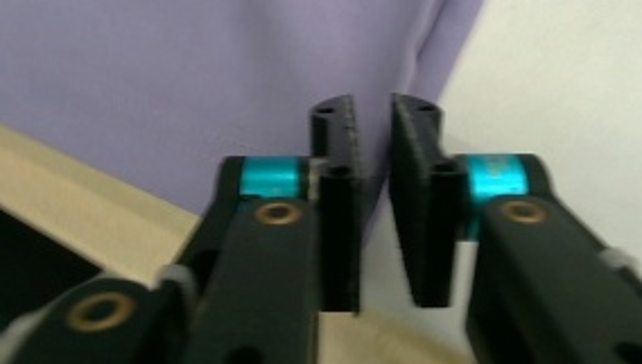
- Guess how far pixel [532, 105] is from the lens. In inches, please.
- 4.8 inches
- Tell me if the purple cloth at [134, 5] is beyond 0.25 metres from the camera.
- No
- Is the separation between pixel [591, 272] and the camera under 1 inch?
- No
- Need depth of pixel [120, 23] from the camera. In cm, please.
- 15.1 centimetres
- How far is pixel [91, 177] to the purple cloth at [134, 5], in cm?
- 5.6 centimetres
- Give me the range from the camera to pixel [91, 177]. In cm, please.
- 13.9 centimetres
